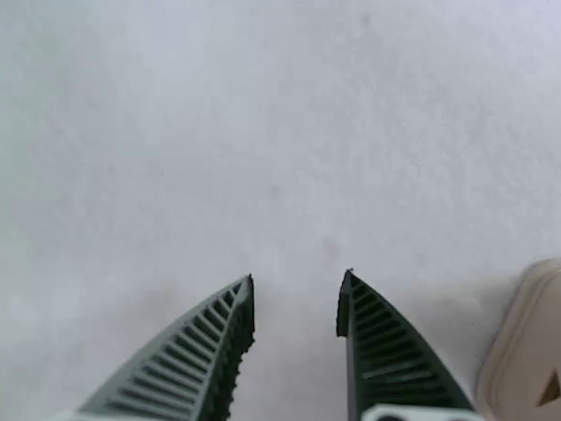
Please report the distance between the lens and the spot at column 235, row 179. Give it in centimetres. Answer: About 17.1 cm.
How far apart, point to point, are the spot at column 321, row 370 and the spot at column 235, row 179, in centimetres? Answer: Somewhere around 8.5 cm.
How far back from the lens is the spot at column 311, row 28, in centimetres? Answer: Depth: 16.6 cm.
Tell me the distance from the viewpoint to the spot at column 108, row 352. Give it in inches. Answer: 6.7 in.
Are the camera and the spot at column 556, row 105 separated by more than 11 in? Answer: no
